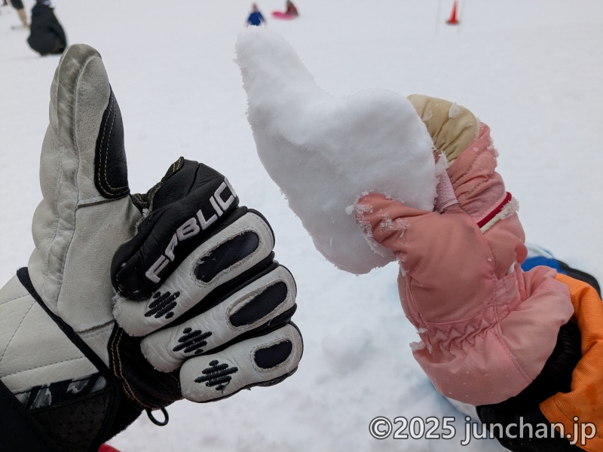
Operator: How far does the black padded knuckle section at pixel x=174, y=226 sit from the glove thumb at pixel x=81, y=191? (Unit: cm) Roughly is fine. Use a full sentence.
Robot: Going straight from the glove thumb at pixel x=81, y=191 to the black padded knuckle section at pixel x=174, y=226 covers 5 centimeters.
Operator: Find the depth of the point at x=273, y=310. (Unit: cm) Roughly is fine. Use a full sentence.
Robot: The range from the camera to the point at x=273, y=310 is 27 centimeters.
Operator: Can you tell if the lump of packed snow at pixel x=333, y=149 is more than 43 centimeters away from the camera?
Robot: no
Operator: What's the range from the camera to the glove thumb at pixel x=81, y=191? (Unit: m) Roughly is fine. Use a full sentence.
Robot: The distance between the lens and the glove thumb at pixel x=81, y=191 is 0.26 meters.
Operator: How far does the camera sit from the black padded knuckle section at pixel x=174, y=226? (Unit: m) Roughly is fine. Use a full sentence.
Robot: The black padded knuckle section at pixel x=174, y=226 sits 0.25 meters from the camera.
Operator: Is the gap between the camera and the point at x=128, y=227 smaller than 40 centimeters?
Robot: yes
